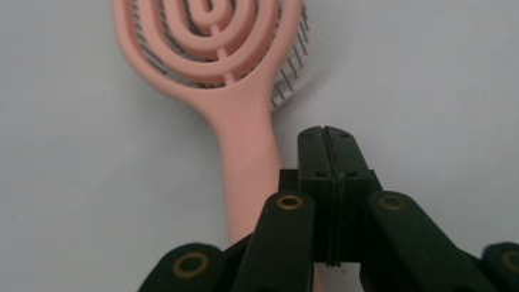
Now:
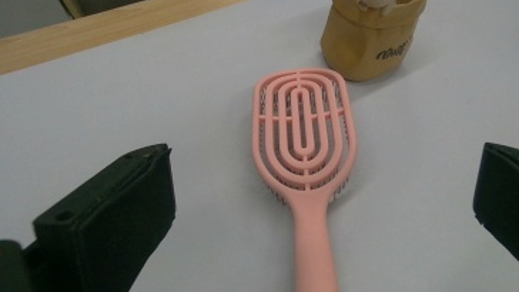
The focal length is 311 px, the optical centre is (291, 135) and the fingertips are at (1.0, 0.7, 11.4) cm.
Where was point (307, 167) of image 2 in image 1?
[221, 44]
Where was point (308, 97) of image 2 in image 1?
out of view
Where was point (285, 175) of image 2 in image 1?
[187, 69]
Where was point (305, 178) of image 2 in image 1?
[222, 64]
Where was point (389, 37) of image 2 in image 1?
out of view
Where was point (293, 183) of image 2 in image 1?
[202, 78]
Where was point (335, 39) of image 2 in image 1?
out of view
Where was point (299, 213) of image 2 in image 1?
[220, 126]
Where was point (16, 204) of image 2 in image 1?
out of view
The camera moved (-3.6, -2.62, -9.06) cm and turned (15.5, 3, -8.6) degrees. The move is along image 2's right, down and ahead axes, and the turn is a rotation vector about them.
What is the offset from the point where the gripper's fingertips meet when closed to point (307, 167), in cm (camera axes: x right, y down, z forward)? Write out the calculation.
Same point in image 1: (221, 44)
Lens distortion: small
Corrected for the turn = (221, 44) rotated by (-15.5, -3, 8.6) degrees = (215, 120)
Disparity in x = 215 - 307 = -92 px
Pixels from centre = 215 - 291 = -76 px
Depth = (focal length * move right - pixels from centre * move ahead) / disparity = (311 * (-3.6) - (-76) * (-9.06)) / (-92) = (-1119.6 - 688.56) / (-92) = -1808.16 / (-92) = 19.7 cm
Right of the camera = (x - centre x) * depth / focal length = (307 - 291) * 19.7 / 311 = 1.0 cm
Down from the camera = (y - centre y) * depth / focal length = (167 - 135) * 19.7 / 311 = 2.0 cm
From the fingertips = (right, down, depth) - fingertips = (1.0, 2.0, 19.7) - (1.0, 0.7, 11.4) = (0.0, 1.3, 8.3) cm
Is that point where the fingertips would close? no
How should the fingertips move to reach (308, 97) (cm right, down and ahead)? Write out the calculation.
Same point in image 1: out of view, so can't triangulate
Depth ≈ 23.7 cm
Right of the camera = (x - centre x) * depth / focal length = (308 - 291) * 23.7 / 311 = 1.3 cm
Down from the camera = (y - centre y) * depth / focal length = (97 - 135) * 23.7 / 311 = -2.9 cm
From the fingertips = (right, down, depth) - fingertips = (1.3, -2.9, 23.7) - (1.0, 0.7, 11.4) = (0.3, -3.6, 12.3) cm
Is that point where the fingertips would close? no
